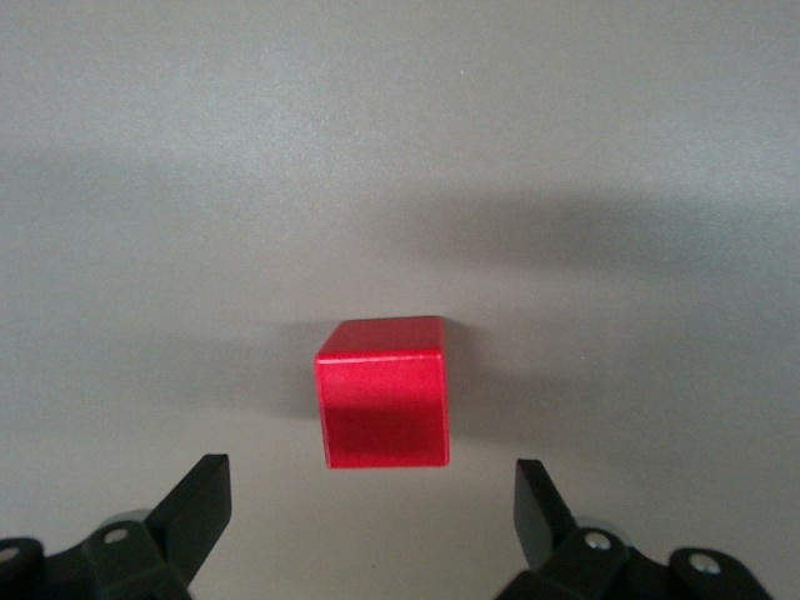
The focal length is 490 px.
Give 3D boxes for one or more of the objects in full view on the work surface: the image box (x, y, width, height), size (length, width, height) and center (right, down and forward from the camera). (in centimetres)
red cube: [315, 316, 134, 152], [5.2, 5.0, 4.8], [-0.5, 3.7, 21.3] cm

